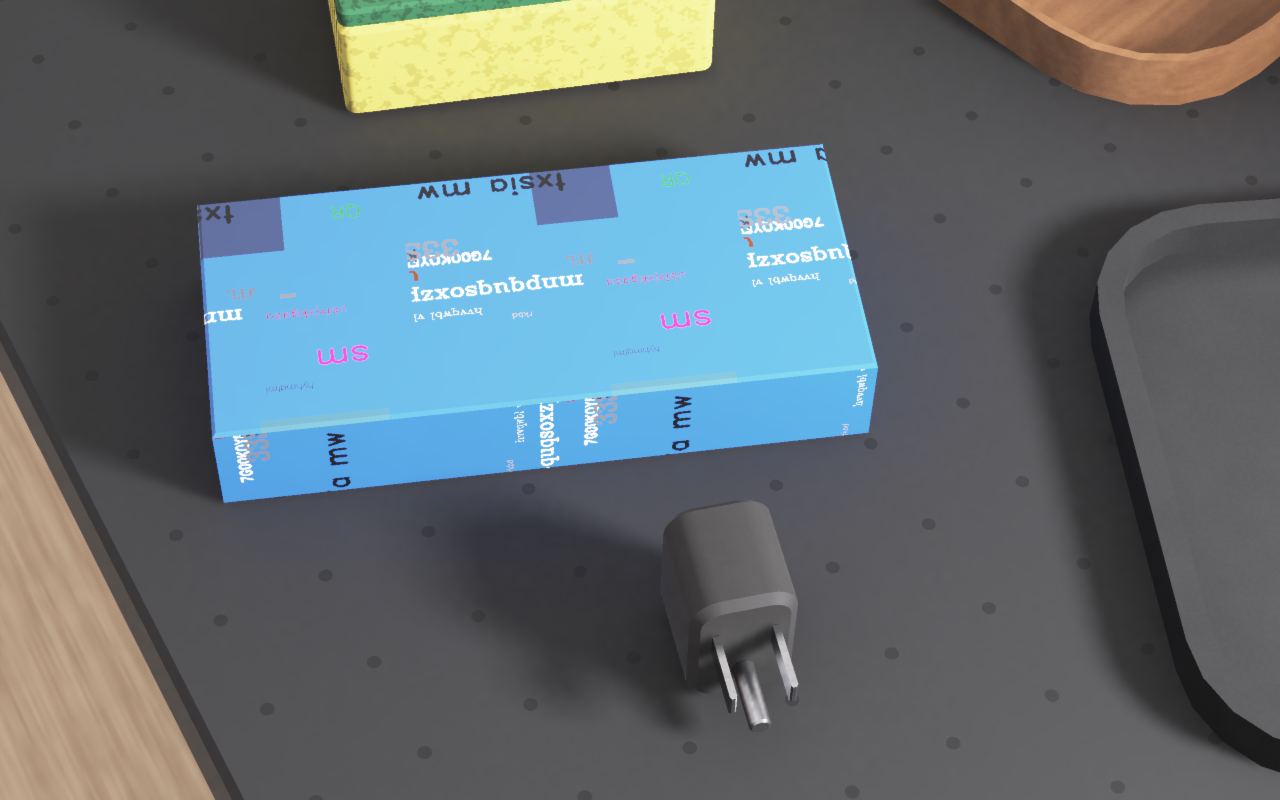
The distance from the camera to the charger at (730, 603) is 554 mm.
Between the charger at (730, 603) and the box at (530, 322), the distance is 89 mm.
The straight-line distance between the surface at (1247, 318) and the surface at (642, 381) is 148 mm.
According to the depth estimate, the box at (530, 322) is 607 mm from the camera.
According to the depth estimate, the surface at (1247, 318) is 640 mm from the camera.
